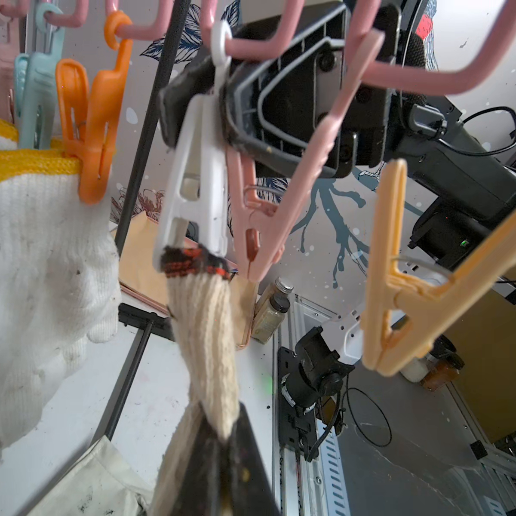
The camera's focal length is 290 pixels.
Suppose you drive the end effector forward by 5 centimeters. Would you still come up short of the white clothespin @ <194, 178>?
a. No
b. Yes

a

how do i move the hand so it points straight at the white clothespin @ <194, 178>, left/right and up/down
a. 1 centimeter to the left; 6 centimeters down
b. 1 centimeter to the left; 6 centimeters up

b

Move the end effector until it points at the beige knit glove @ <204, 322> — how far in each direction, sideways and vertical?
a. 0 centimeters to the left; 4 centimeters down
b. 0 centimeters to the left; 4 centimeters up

b

